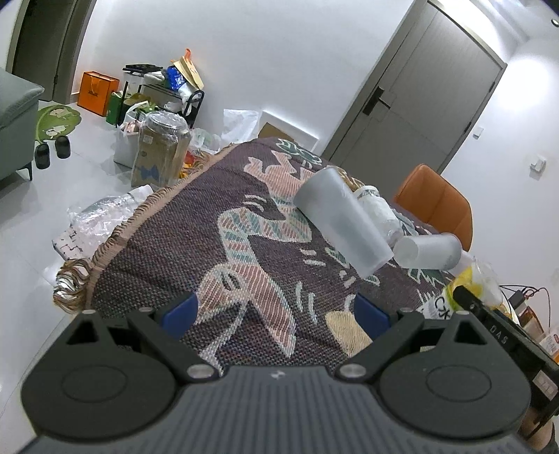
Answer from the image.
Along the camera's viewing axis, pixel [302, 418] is 4.3 centimeters out.
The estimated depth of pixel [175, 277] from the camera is 20.7 centimeters.
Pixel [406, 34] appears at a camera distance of 123.0 centimeters.
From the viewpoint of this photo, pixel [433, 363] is 5.5 centimeters away.
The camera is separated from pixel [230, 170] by 38.5 centimeters.
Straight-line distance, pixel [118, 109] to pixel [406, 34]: 222.7 centimeters.
